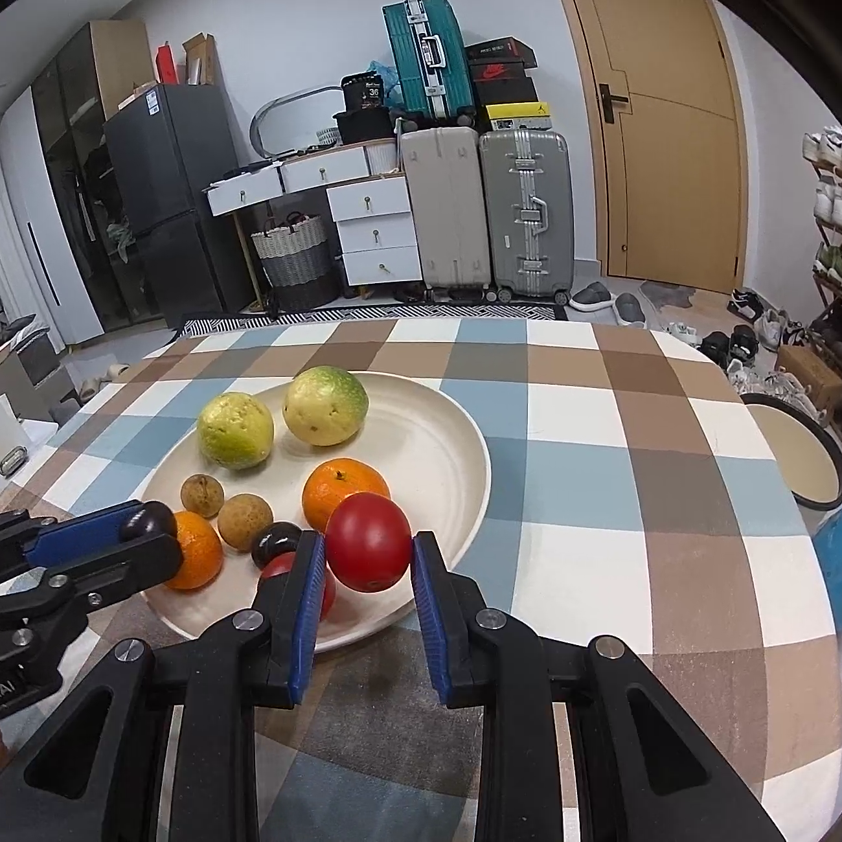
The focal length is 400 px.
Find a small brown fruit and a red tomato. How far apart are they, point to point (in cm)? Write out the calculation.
Small brown fruit: pixel (245, 515), depth ≈ 20.2 cm
Red tomato: pixel (367, 530), depth ≈ 12.2 cm
Gap across the image ≈ 6.5 cm
Depth gap = 20.2 - 12.2 = 8.0 cm
Total distance = √(gap across the image² + depth gap²) = √(6.5² + 8.0²) = 10.3 cm
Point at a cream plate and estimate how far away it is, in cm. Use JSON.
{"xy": [421, 440], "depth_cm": 25.6}
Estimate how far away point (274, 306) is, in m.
2.11
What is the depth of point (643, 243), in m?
1.66
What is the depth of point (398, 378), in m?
0.28
